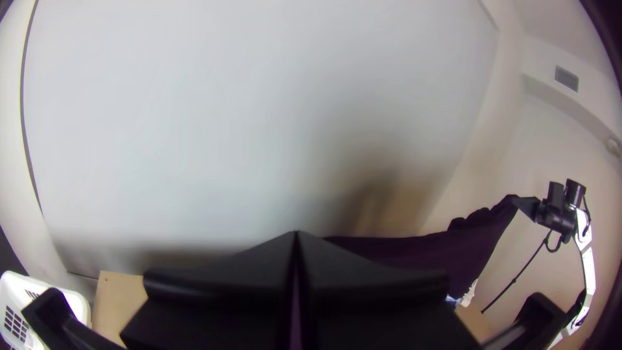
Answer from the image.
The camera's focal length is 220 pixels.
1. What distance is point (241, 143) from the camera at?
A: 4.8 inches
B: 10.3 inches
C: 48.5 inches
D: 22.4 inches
D
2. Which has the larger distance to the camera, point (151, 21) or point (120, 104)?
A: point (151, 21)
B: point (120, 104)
B
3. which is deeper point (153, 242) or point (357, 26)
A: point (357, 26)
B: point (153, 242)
B
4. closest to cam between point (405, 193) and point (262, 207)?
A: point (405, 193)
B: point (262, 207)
B
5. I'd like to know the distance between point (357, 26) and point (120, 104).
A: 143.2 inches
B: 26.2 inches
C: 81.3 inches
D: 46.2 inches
B
